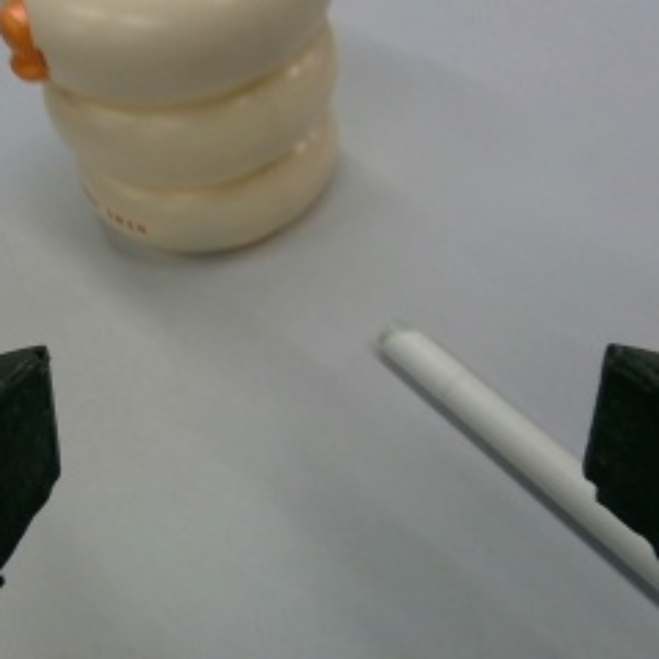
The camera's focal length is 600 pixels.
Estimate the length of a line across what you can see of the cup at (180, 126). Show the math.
Physical size: about 9.7 cm
Edge pixels: (56, 126), (333, 126)
Apparent size = 333 - 56 = 277 px
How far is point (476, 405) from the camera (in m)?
0.176
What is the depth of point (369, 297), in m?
0.211
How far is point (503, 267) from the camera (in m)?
0.212
